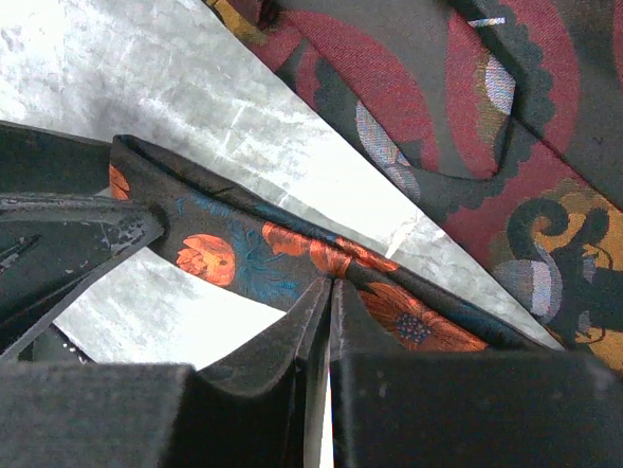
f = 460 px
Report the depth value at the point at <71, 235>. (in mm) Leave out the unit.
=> 143
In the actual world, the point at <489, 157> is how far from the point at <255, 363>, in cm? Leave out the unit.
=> 7.2
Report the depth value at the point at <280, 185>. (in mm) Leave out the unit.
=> 155
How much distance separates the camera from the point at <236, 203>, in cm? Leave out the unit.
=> 15.6
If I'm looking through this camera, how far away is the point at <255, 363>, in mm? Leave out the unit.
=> 80
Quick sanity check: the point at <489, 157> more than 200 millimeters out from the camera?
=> no
